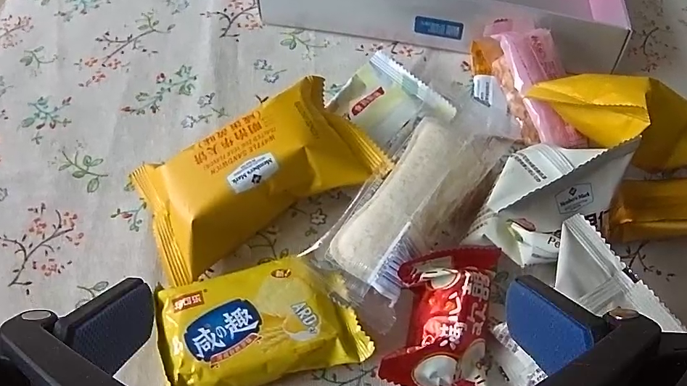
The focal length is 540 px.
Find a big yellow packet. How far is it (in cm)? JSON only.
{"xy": [251, 181], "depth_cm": 24.8}
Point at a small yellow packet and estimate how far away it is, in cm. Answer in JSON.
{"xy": [251, 337], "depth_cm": 21.9}
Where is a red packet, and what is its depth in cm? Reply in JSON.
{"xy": [447, 322], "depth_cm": 22.0}
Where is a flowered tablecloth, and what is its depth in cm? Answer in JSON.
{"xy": [55, 57], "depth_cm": 36.2}
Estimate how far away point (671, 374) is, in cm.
7.6
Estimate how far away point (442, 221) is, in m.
0.25
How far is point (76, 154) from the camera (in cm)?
30.6
